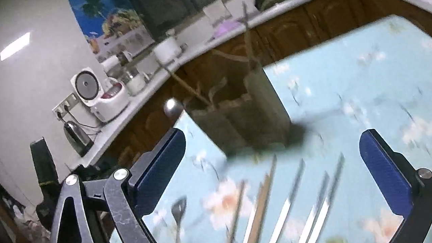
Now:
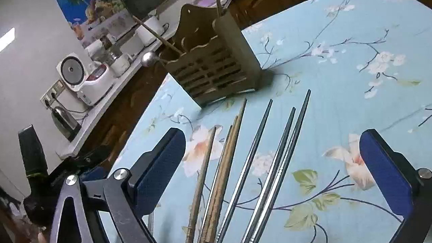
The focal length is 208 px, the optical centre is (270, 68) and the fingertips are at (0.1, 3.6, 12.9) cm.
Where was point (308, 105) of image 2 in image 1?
[341, 172]
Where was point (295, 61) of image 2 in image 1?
[326, 119]
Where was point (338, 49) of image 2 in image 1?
[371, 109]
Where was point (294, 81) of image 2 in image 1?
[327, 144]
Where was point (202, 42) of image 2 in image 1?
[231, 97]
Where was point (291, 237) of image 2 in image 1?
out of view
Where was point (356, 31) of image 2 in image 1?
[388, 87]
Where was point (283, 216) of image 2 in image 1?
out of view
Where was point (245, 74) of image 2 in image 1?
[276, 132]
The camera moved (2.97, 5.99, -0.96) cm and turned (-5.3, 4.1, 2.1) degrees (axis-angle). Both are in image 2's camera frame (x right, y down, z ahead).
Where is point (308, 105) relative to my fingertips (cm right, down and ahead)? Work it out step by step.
In image 1: (341, 172)
Lens distortion: too large to triangulate
Depth by eye: about 25.3 cm
Right of the camera = (x - centre x) * depth / focal length = (308 - 270) * 25.3 / 208 = 4.6 cm
Down from the camera = (y - centre y) * depth / focal length = (105 - 68) * 25.3 / 208 = 4.5 cm
Offset = (right, down, depth) - fingertips = (4.6, 4.5, 25.3) - (0.1, 3.6, 12.9) = (4.5, 0.9, 12.4) cm
Between the fingers? no
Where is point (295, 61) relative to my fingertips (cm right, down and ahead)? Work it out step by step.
In image 1: (326, 119)
Lens distortion: small
With the camera's turn undone = (326, 119) rotated by (5.3, -4.1, -2.1) degrees = (311, 97)
Disparity in y = 97 - 61 = 36 px
Pixels from centre = 97 - 68 = 29 px
Depth = (focal length * move down - pixels from centre * move ahead) / disparity = (208 * 5.99 - 29 * (-0.96)) / 36 = (1245.92 - (-27.84)) / 36 = 1273.76 / 36 = 35.4 cm
Right of the camera = (x - centre x) * depth / focal length = (295 - 270) * 35.4 / 208 = 4.3 cm
Down from the camera = (y - centre y) * depth / focal length = (61 - 68) * 35.4 / 208 = -1.2 cm
Offset = (right, down, depth) - fingertips = (4.3, -1.2, 35.4) - (0.1, 3.6, 12.9) = (4.2, -4.8, 22.5) cm
Between the fingers? no
